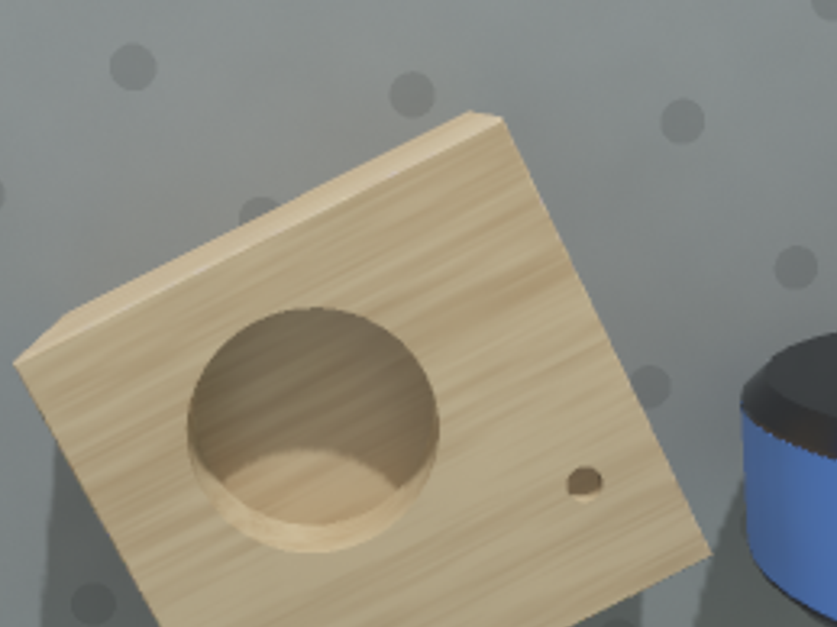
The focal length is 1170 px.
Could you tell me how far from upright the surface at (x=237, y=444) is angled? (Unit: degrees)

90 deg.

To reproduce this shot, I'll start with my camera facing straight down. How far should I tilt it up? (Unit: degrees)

12 deg.

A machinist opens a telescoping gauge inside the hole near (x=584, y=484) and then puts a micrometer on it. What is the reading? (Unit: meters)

0.006 m.

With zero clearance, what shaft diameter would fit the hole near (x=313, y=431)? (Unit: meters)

0.040 m.

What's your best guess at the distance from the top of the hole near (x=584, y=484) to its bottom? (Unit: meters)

0.003 m.

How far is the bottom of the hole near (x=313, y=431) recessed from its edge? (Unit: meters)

0.012 m.

